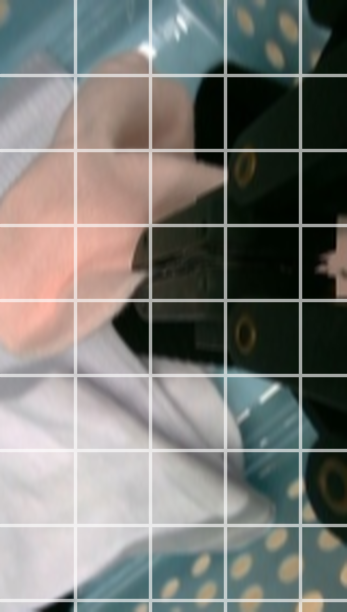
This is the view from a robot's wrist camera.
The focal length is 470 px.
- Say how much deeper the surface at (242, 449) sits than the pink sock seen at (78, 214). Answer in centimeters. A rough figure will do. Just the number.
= 7
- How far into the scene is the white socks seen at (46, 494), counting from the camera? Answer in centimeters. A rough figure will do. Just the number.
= 16
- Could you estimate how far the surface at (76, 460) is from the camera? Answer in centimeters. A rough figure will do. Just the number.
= 16
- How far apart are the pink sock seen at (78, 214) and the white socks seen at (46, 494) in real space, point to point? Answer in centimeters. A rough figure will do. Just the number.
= 10
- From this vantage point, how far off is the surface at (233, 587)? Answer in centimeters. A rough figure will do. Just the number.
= 15
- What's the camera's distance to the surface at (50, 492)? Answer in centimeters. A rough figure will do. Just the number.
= 16
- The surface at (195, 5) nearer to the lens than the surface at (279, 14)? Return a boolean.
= false
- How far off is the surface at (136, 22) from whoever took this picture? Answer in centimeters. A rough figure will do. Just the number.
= 18
